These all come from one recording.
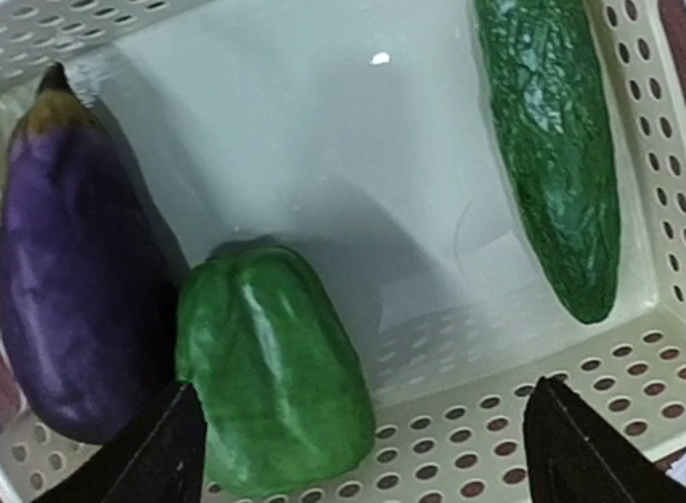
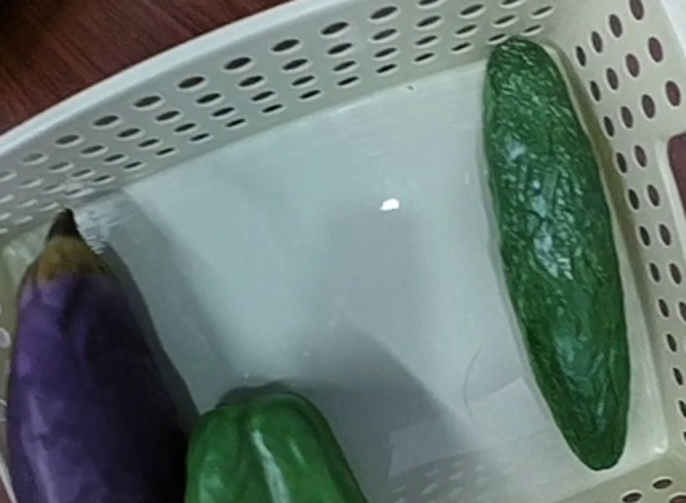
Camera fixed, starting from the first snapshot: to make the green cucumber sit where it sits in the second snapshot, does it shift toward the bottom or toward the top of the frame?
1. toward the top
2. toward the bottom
2. toward the bottom
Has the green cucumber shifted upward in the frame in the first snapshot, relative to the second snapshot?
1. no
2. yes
2. yes
